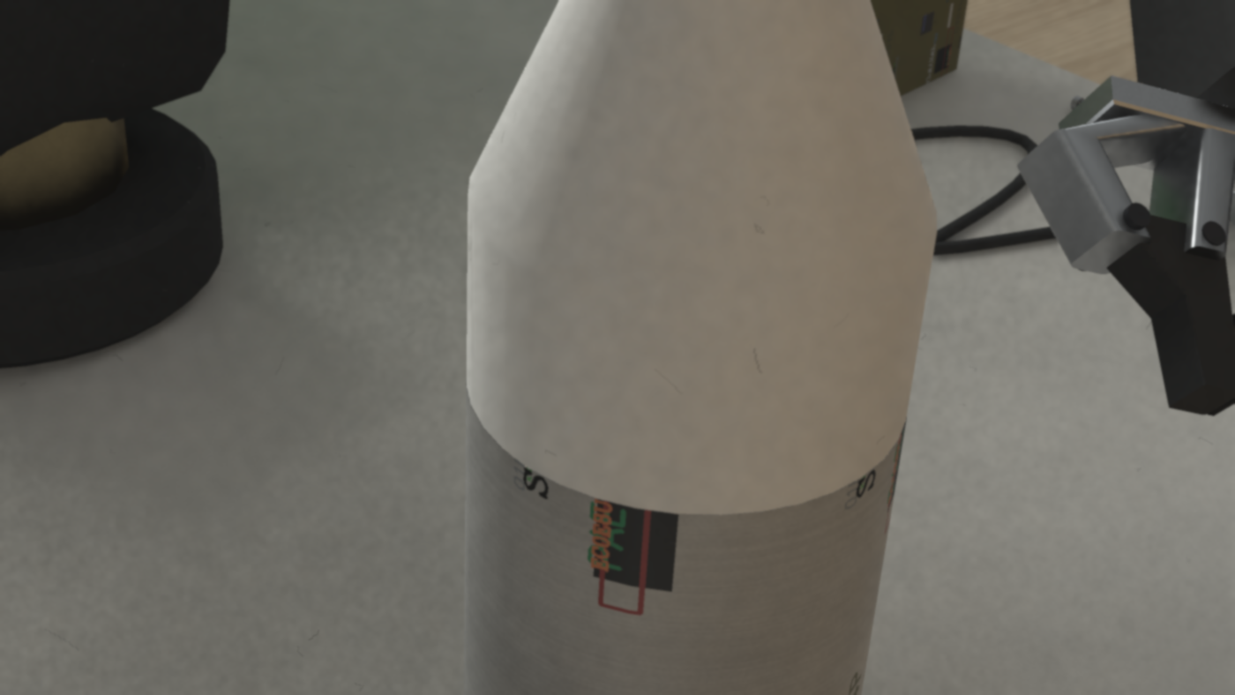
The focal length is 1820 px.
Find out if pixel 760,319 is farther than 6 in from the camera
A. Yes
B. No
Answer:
A
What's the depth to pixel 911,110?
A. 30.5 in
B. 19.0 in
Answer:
A
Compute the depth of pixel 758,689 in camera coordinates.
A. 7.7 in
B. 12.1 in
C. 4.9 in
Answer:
B
